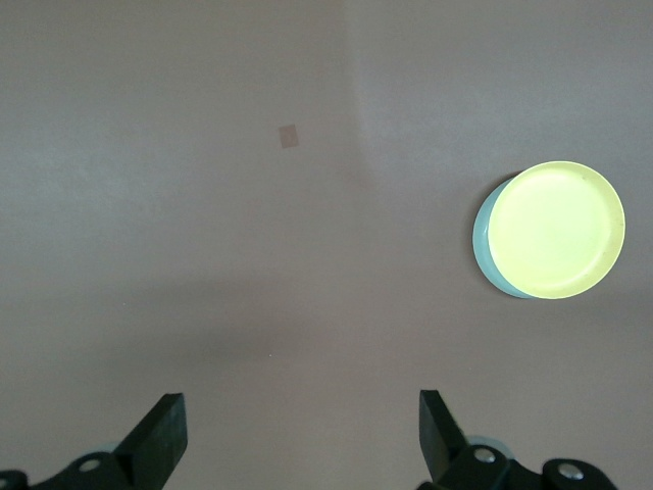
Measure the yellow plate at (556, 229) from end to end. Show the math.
Real size: about 18.0 cm
Edges: (525, 292), (587, 167)
Size in the image = sqrt((587 - 525)^2 + (292 - 167)^2) = 140 px
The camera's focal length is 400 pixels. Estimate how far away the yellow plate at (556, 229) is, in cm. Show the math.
Depth = focal length * real size / size in the image = 400 * 18.0 / 140 = 51.4 cm
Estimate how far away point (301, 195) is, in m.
0.557
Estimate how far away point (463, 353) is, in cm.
58.2
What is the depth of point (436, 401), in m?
0.136
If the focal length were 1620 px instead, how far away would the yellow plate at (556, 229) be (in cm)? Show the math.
Depth = focal length * real size / size in the image = 1620 * 18.0 / 140 = 208.3 cm
